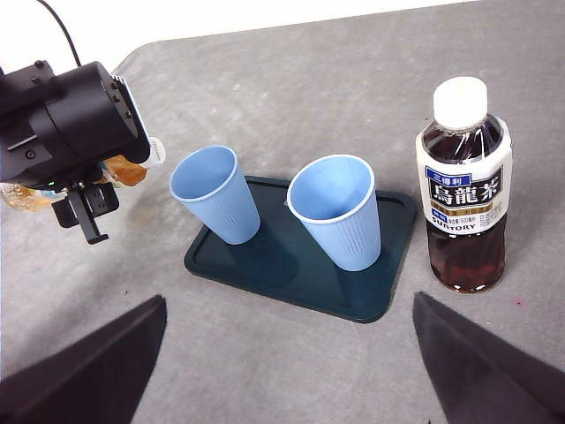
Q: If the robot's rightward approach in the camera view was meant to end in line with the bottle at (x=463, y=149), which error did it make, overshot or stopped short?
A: Stopped short.
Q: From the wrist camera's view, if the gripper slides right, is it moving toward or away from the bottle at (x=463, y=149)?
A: Toward.
